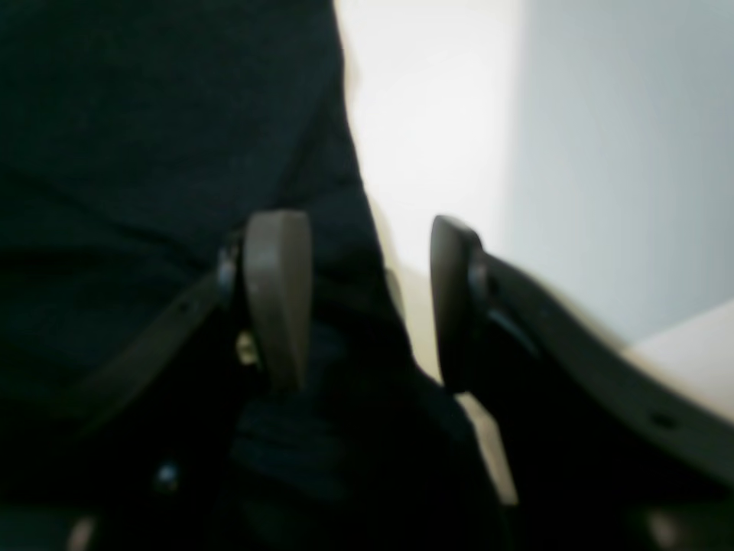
The image puts the surface at (643, 194) at a depth of 152 mm.
The estimated distance from the surface at (362, 272) to the surface at (643, 194) is 107 mm.
The scene depth at the surface at (381, 63) is 144 mm.
The surface at (362, 272) lies at roughly 137 mm from the camera.
From where the picture was taken, the surface at (618, 146) is about 151 mm away.
Looking through the camera, the surface at (624, 293) is about 151 mm away.
